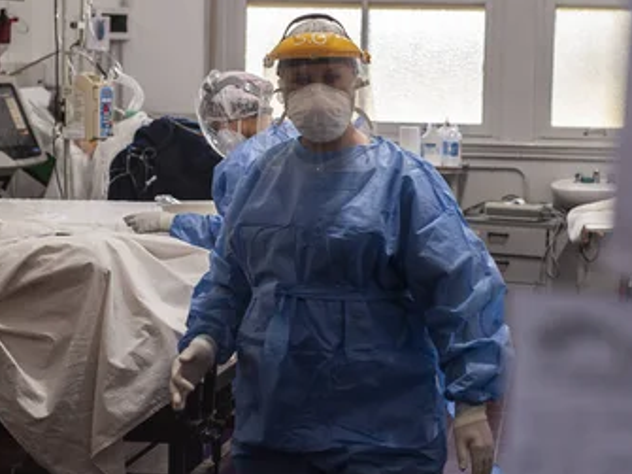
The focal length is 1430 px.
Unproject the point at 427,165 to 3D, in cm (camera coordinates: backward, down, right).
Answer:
(-263, -13, 20)

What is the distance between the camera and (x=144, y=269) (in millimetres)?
3320

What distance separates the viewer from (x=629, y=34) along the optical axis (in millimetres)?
633

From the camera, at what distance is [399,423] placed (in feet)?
8.29

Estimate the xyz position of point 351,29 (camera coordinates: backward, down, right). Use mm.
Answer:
(-7676, -1112, 192)

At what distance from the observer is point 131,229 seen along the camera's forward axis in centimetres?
414

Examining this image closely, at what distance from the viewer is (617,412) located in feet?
2.12

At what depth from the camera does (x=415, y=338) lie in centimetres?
259

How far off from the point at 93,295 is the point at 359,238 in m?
0.84

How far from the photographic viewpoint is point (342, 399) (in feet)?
8.25

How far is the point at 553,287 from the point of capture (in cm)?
67

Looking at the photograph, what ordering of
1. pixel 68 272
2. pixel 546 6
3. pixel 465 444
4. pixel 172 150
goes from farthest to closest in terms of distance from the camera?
pixel 546 6 > pixel 172 150 > pixel 68 272 > pixel 465 444

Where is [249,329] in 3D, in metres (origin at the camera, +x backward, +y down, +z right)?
(-2.58, 0.17, -0.12)

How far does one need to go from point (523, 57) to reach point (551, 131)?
0.42 m

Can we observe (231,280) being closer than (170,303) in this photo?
Yes

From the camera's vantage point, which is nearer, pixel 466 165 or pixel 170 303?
pixel 170 303

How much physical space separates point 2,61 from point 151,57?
81 cm

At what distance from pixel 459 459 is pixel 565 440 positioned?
1857 millimetres

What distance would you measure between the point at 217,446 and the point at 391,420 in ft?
2.33

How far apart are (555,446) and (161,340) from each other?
8.21 ft

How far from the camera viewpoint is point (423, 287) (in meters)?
2.53

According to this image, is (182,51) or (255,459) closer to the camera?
(255,459)

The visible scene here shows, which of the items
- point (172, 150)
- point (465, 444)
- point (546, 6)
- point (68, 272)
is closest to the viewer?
point (465, 444)
